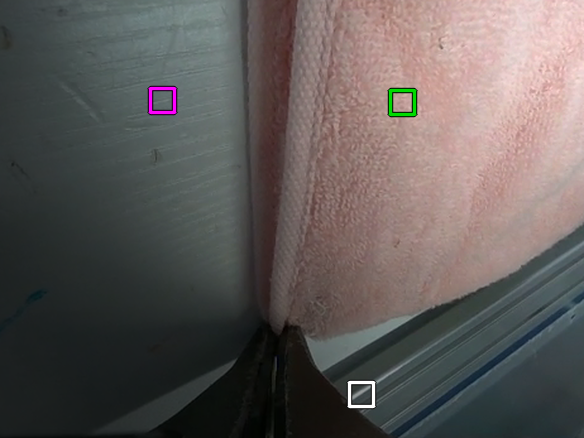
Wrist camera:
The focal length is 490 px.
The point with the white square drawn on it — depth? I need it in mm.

204 millimetres

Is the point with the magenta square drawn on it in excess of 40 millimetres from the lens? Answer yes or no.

yes

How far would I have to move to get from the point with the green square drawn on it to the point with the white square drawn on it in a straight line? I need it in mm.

136 millimetres

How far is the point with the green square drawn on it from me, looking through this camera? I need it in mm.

112 millimetres

